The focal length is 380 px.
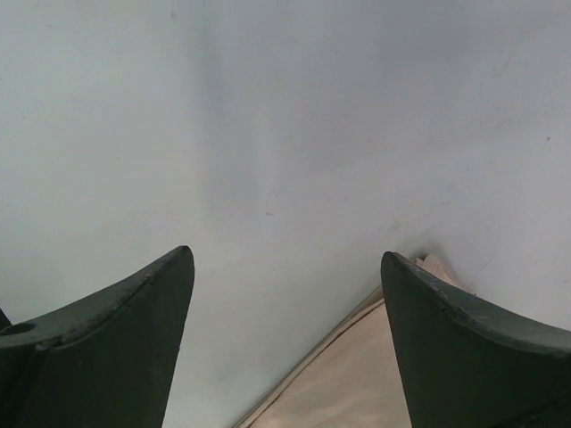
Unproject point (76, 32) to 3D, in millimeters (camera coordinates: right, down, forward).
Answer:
(-90, -78, 165)

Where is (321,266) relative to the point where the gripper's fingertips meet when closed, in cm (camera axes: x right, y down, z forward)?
(2.4, 1.7, 10.8)

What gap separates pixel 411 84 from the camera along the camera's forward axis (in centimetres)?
22.3

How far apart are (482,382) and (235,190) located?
16.6 centimetres

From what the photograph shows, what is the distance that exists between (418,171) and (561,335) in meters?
0.189

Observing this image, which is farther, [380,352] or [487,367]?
[380,352]

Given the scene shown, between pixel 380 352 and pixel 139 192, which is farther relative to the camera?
pixel 380 352

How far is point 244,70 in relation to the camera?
19.2 cm

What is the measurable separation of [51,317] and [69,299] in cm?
14.9

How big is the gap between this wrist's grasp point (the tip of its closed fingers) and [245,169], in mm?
81

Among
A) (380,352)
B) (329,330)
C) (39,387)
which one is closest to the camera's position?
(39,387)

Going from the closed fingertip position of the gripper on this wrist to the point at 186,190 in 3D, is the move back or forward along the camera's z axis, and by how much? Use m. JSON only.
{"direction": "forward", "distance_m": 0.059}

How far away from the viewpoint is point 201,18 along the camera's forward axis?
177 millimetres

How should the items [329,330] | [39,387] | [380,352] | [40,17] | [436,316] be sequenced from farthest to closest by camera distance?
[380,352] → [329,330] → [40,17] → [436,316] → [39,387]

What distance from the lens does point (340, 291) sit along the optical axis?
272 mm

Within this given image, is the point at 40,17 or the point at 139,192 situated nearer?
the point at 40,17

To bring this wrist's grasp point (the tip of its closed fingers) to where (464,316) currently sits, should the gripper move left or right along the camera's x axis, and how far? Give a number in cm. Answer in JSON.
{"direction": "right", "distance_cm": 4.0}

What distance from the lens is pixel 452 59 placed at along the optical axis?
0.224 m

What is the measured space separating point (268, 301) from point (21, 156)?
161 millimetres

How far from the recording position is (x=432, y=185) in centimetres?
25.8

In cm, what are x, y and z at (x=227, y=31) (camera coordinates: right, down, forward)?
(-2.7, -8.7, 18.3)

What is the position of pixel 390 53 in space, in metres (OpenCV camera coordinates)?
(0.058, -0.088, 0.211)

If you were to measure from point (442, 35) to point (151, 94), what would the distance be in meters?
0.162

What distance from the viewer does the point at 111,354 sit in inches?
3.29

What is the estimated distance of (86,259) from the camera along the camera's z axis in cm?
20.8

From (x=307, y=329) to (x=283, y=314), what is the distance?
0.026m

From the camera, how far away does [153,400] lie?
0.110 m
